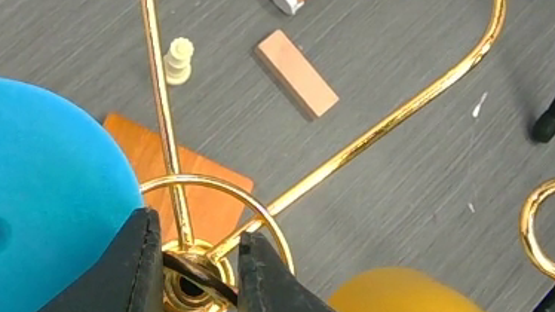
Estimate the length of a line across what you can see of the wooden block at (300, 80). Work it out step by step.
Actual size ~ 7.6 cm
Edge pixels: (265, 39), (326, 111)
Apparent size = sqrt((326 - 265)**2 + (111 - 39)**2) = 94 px
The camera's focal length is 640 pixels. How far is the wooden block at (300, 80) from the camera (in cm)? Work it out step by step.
Distance = focal length * actual size / apparent size = 640 * 7.6 / 94 = 51.7 cm
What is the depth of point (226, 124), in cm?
50.9
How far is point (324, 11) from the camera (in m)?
0.54
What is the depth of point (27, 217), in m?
0.15
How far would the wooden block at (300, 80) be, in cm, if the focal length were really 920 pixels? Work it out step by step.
Distance = focal length * actual size / apparent size = 920 * 7.6 / 94 = 74.4 cm
